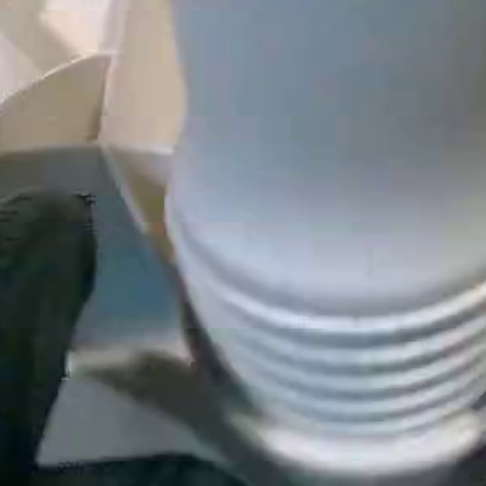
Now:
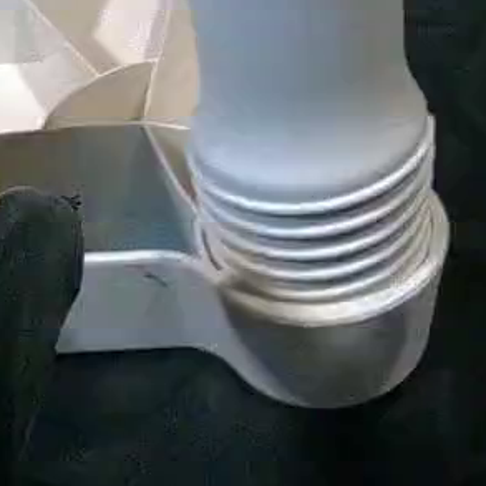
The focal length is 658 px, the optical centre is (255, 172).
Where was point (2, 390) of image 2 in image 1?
on the gripper
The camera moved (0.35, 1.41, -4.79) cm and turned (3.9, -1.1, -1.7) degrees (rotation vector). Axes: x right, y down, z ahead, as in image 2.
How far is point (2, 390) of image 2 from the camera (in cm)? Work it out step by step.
Same point in image 1: it moves with the camera, so can't triangulate
Depth: about 7.2 cm
